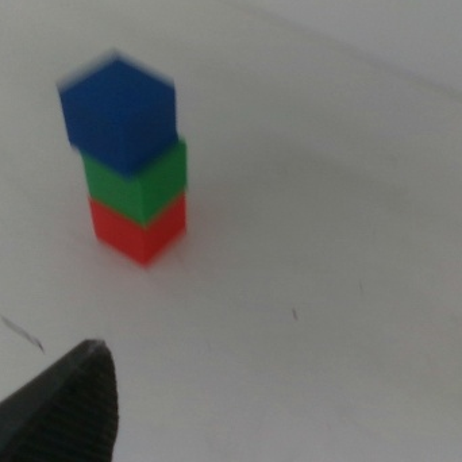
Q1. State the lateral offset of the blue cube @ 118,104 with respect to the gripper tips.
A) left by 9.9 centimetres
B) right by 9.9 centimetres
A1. A

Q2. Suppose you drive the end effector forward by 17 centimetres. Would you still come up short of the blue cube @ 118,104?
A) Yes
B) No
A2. A

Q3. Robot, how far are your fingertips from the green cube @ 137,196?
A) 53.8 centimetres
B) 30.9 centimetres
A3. B

